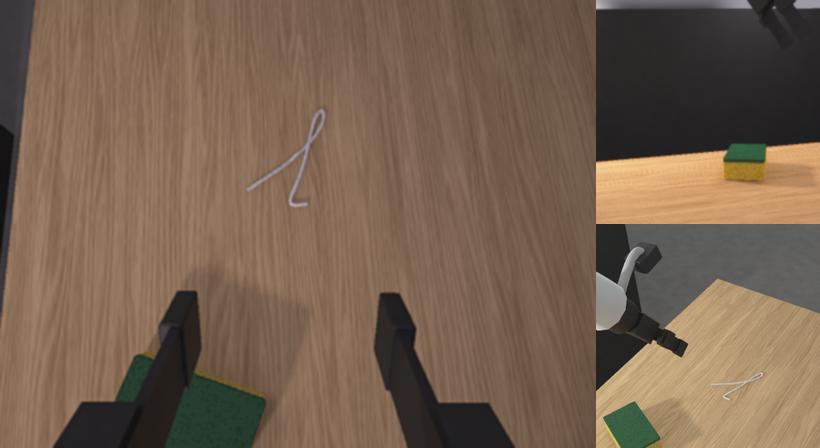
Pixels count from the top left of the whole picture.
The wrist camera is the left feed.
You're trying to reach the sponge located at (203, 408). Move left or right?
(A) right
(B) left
B
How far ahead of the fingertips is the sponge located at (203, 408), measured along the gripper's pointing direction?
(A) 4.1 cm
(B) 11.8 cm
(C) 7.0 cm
B
